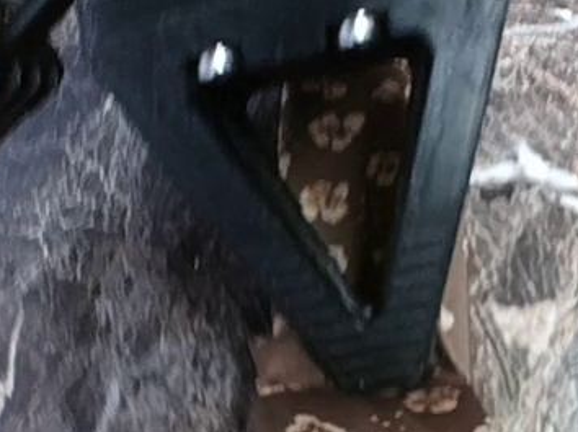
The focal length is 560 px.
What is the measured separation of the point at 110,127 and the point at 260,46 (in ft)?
0.323

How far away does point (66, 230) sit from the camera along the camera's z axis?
14.7cm

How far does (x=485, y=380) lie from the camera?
0.354 feet

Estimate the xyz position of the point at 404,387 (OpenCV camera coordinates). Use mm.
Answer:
(20, 31, 95)

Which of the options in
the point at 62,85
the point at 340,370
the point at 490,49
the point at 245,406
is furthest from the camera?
the point at 62,85

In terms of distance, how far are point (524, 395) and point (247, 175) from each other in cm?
7.2

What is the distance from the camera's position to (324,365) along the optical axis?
0.315ft

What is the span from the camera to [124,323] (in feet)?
0.428

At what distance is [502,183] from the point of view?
0.127m

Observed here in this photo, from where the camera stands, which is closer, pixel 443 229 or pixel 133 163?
pixel 443 229

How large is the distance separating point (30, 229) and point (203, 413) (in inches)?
2.94

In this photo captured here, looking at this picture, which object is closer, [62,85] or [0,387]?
[0,387]

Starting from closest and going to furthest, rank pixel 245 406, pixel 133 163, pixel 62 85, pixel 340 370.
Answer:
1. pixel 340 370
2. pixel 245 406
3. pixel 133 163
4. pixel 62 85

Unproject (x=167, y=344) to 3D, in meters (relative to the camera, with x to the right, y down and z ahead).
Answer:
(-0.028, 0.030, 0.126)

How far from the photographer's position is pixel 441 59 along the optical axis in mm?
72

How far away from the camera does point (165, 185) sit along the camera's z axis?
0.480 feet

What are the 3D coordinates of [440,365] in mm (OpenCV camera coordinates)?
(27, 28, 97)

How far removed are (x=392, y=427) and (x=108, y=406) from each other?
0.069 metres

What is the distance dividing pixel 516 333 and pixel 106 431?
0.308 feet

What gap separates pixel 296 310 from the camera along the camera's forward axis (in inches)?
3.62

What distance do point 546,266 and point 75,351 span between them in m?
0.113

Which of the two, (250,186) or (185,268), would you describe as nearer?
(250,186)

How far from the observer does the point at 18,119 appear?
114 millimetres
